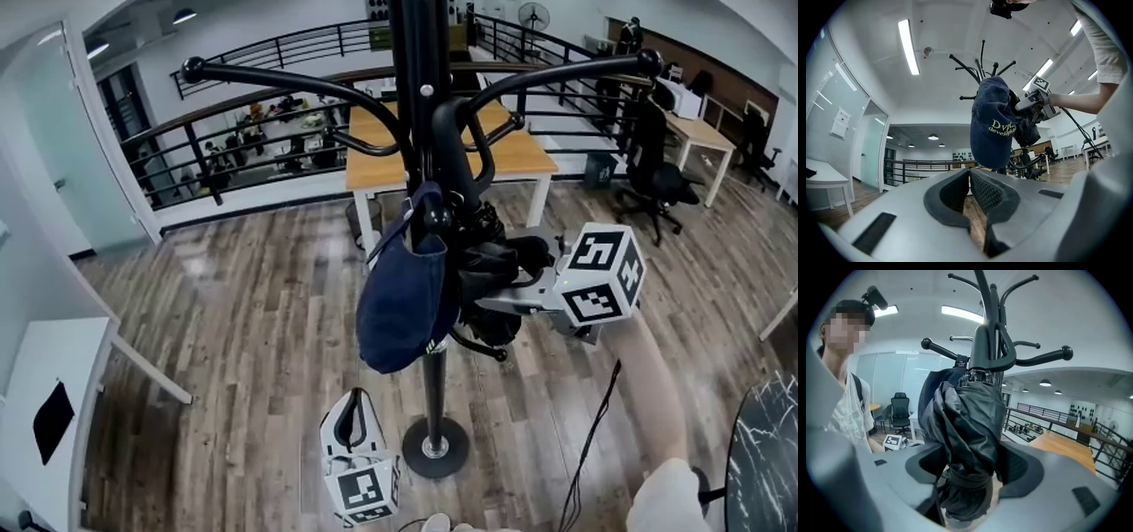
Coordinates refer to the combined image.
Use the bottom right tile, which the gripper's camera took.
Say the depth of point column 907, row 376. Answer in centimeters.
It's roughly 186.3 centimeters from the lens.
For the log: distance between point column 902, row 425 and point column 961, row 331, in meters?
It comes to 2.904 meters.
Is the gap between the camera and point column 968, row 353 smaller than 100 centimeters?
No.
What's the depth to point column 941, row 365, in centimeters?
Its depth is about 223.1 centimeters.
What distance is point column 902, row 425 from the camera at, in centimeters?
Looks like 131.3 centimeters.
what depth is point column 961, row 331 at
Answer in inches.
I'd estimate 70.9 inches.
